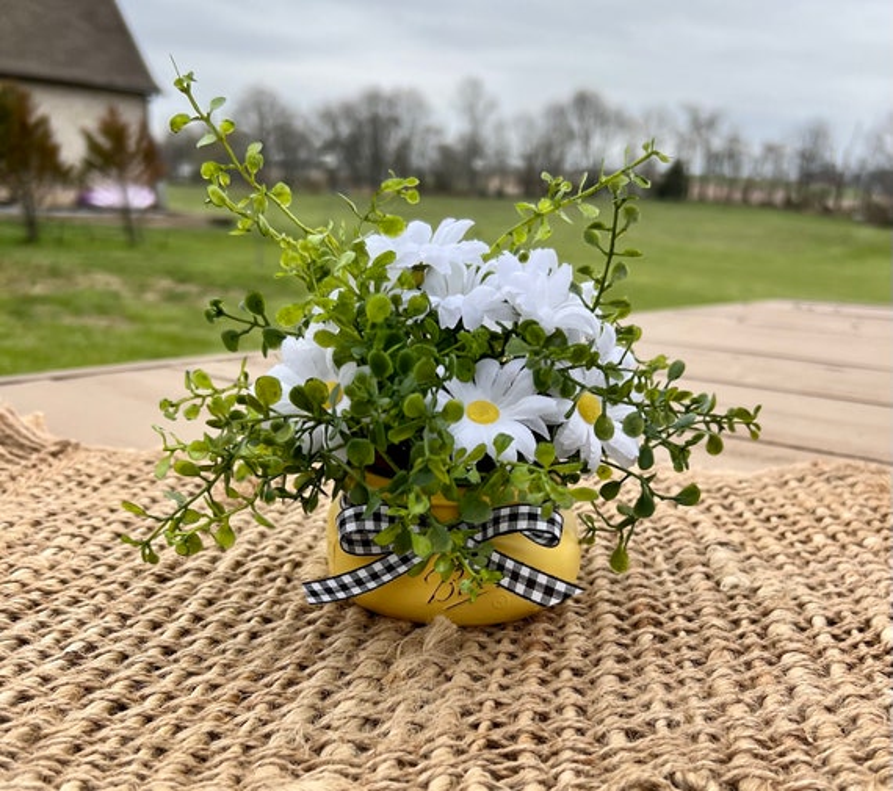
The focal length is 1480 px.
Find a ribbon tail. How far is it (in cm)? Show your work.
Location: (359, 580)
Opposite edges: (307, 597), (417, 558)
Size in the image = sqrt((417 - 307)^2 + (597 - 558)^2) = 117 px
True size ≈ 4.6 cm
Depth = focal length * true size / size in the image = 1480 * 4.6 / 117 = 58.2 cm
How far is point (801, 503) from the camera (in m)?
0.742
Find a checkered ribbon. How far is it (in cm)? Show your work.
Location: (401, 564)
Opposite edges: (304, 583), (558, 542)
Size in the image = sqrt((558 - 304)^2 + (583 - 542)^2) = 257 px
True size ≈ 10.0 cm
Depth = focal length * true size / size in the image = 1480 * 10.0 / 257 = 57.6 cm
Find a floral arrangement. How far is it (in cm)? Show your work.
Location: (431, 375)
Opposite edges: (191, 375), (755, 412)
Size in the image = sqrt((755 - 191)^2 + (412 - 375)^2) = 565 px
True size ≈ 21.2 cm
Depth = focal length * true size / size in the image = 1480 * 21.2 / 565 = 55.5 cm
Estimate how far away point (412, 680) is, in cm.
53.9
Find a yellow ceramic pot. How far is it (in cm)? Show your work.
Location: (447, 594)
Opposite edges: (331, 572), (578, 572)
Size in the image = 578 - 331 = 247 px
True size ≈ 9.6 cm
Depth = focal length * true size / size in the image = 1480 * 9.6 / 247 = 57.5 cm
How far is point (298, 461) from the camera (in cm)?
55.5
